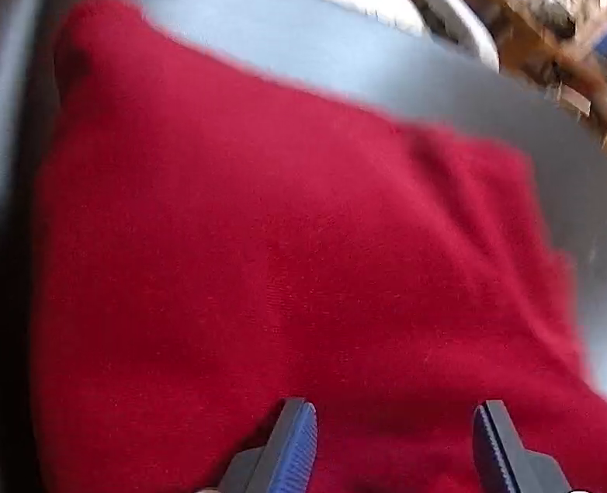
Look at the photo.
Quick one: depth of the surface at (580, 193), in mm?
About 518 millimeters.
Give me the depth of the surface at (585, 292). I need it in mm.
About 374 millimeters.
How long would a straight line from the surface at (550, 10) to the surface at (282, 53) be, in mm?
About 1066 millimeters.
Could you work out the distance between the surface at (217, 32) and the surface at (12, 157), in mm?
About 185 millimeters.
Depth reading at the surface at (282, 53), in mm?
About 347 millimeters.
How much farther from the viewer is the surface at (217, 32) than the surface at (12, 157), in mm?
About 130 millimeters.
